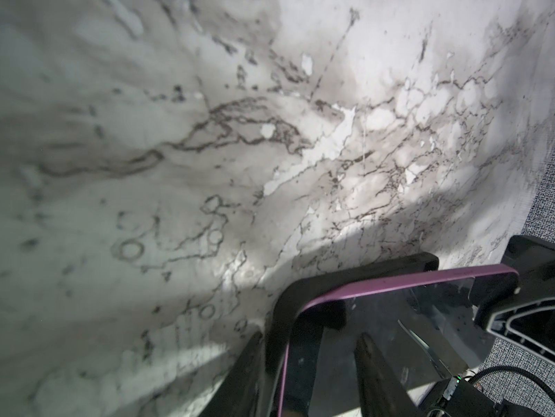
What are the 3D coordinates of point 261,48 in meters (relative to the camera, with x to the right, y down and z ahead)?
(-0.004, -0.041, 0.066)

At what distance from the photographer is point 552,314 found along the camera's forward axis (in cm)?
12.8

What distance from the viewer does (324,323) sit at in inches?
3.60

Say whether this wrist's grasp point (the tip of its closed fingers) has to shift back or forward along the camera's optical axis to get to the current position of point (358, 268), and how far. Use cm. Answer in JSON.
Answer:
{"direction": "forward", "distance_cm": 2.6}

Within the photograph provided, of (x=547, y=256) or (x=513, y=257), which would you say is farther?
(x=513, y=257)

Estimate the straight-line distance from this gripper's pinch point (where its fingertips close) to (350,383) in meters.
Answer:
0.041

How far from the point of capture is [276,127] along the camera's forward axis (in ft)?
0.246

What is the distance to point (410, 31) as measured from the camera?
0.094 m

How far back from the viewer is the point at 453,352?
14.2cm

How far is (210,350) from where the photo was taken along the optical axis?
0.085 m

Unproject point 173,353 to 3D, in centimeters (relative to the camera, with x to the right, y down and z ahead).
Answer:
(-3.2, 4.3, 7.8)

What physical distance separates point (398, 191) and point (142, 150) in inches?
4.64

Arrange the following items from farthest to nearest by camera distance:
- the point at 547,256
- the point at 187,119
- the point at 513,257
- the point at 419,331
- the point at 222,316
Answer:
the point at 513,257 → the point at 547,256 → the point at 419,331 → the point at 222,316 → the point at 187,119

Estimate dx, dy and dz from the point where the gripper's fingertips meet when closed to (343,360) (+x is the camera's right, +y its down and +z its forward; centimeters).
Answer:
(1.9, 1.2, 0.9)

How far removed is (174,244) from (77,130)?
0.031 meters

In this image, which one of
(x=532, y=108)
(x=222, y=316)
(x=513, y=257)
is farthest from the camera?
(x=532, y=108)

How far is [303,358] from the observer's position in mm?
93

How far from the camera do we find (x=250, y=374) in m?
0.071

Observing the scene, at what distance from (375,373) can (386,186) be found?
8.1cm

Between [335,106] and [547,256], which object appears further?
[547,256]

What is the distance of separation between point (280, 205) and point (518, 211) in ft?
1.565

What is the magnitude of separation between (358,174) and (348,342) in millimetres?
70

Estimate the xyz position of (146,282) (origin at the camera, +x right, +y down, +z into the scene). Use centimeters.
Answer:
(-3.5, 1.9, 6.8)

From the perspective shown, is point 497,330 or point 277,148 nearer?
point 277,148

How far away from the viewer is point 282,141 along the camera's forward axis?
0.078 metres

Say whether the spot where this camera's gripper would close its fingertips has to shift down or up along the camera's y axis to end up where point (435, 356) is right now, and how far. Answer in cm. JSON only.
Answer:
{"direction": "down", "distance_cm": 3.6}

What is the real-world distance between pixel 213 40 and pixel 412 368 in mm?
173
